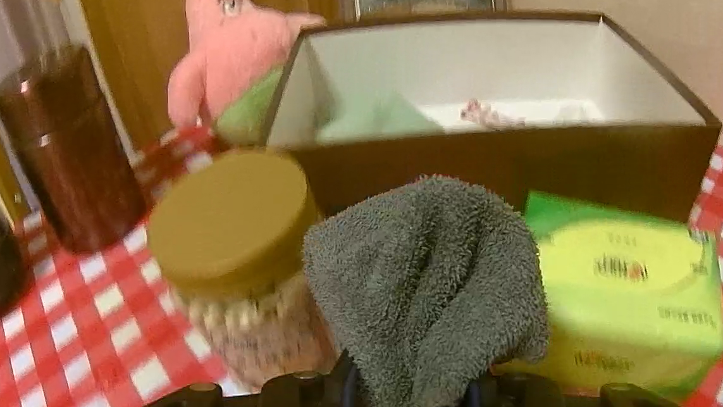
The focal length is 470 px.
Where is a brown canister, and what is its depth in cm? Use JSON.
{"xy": [54, 109], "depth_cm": 31.4}
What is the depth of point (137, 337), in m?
0.330
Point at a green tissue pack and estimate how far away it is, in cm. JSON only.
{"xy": [634, 295], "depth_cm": 23.4}
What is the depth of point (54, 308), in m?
0.351
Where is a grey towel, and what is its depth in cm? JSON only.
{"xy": [423, 278], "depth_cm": 12.7}
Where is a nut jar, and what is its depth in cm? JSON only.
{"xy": [226, 232], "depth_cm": 21.6}
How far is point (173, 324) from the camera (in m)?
0.339
